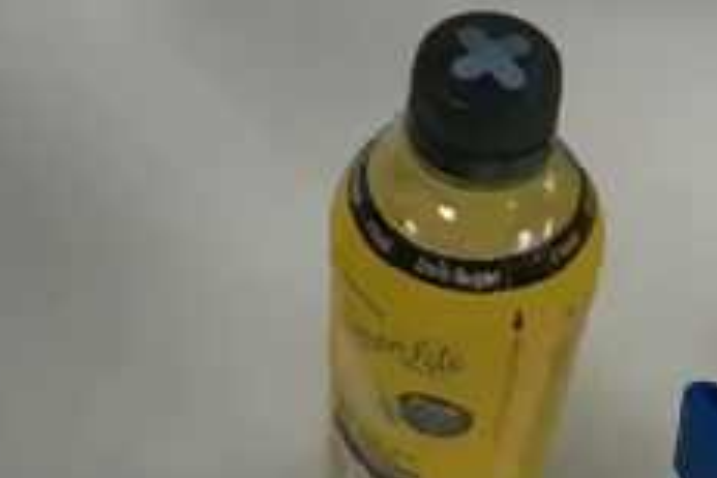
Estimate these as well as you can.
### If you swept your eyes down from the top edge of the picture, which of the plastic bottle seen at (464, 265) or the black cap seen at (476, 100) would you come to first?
the black cap

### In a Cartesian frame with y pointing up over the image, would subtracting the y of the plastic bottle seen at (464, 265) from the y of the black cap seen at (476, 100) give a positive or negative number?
positive

